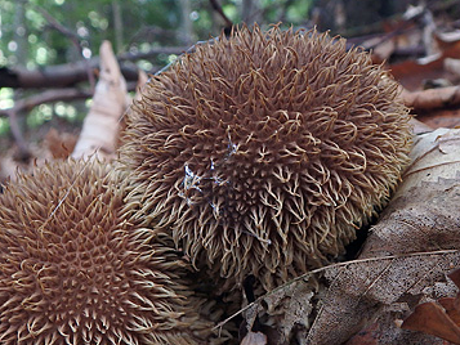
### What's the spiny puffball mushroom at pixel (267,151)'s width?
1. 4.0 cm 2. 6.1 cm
1

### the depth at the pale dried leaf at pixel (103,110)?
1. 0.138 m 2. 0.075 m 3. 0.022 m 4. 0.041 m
1

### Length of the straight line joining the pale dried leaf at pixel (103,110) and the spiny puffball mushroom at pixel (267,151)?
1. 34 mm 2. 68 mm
2

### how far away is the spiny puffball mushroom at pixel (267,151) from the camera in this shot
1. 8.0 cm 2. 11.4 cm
1

